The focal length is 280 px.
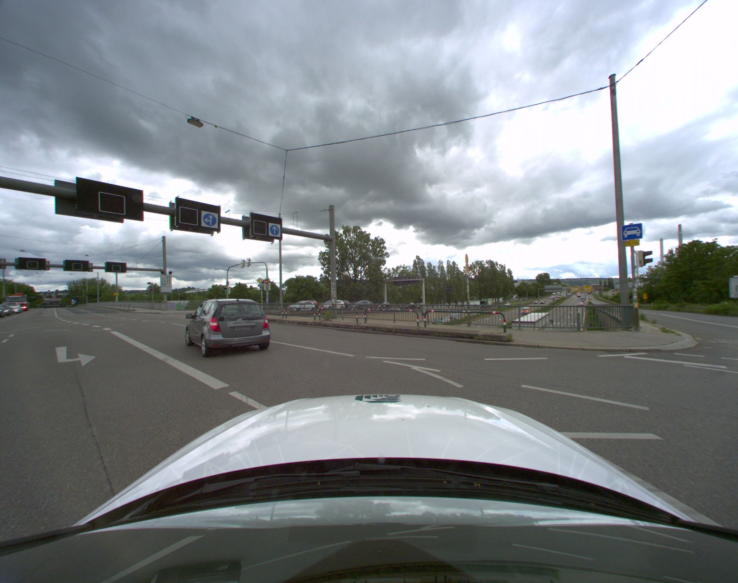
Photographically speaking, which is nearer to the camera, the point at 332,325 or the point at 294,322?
the point at 332,325

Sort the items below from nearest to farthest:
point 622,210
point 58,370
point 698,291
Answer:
point 58,370 < point 622,210 < point 698,291

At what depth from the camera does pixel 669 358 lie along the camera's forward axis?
6381mm

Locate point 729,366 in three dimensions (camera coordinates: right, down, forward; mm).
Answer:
(7297, 1548, 5665)

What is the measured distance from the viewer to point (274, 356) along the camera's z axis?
24.5 ft

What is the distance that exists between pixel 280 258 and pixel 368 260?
34475 millimetres

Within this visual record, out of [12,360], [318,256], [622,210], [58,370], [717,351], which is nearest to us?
[58,370]

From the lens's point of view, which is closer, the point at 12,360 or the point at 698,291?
the point at 12,360

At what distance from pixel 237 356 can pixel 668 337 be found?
522 inches

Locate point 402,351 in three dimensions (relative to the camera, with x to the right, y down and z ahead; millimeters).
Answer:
(800, 1727, 7827)

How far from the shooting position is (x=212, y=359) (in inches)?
283

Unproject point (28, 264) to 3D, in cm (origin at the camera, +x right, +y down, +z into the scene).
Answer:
(-3640, -264, 2907)

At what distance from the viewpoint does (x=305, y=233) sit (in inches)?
689

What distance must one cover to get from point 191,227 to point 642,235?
18603 mm

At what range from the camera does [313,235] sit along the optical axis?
17906 millimetres

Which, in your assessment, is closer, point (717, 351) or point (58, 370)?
point (58, 370)

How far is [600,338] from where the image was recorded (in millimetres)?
8982

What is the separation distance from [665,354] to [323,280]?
6208 cm

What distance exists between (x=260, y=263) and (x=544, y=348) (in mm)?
30850

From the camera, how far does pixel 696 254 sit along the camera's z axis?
153ft

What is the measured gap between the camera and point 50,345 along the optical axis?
1057cm

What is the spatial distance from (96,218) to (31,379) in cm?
753

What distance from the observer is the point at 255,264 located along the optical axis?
109 ft
